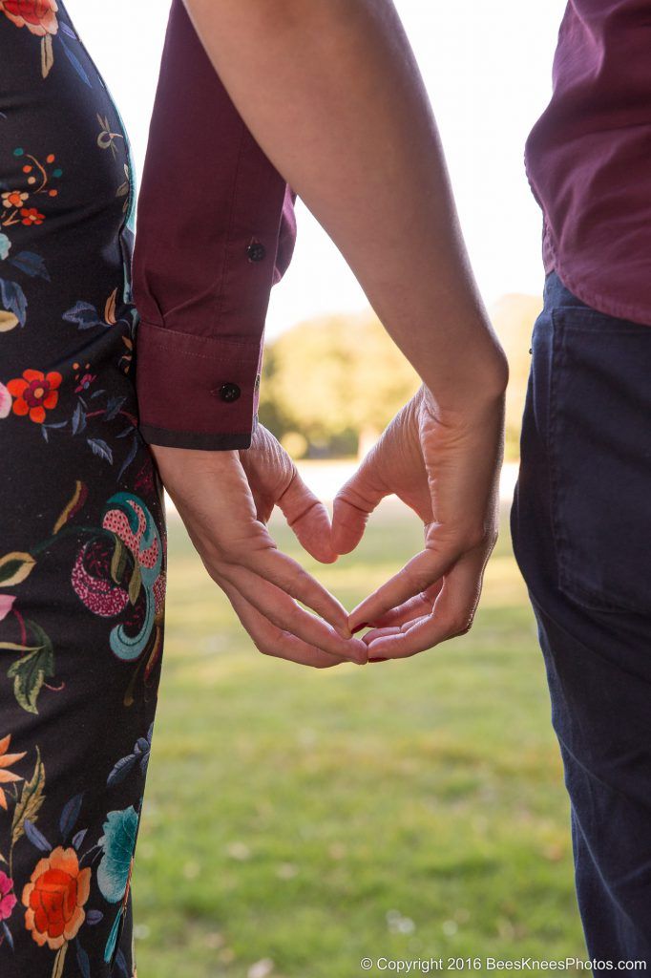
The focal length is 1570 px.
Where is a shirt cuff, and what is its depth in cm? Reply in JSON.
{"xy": [197, 389], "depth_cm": 96.3}
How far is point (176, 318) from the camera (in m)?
0.962
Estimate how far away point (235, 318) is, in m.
0.968
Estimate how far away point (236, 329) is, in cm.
97.1
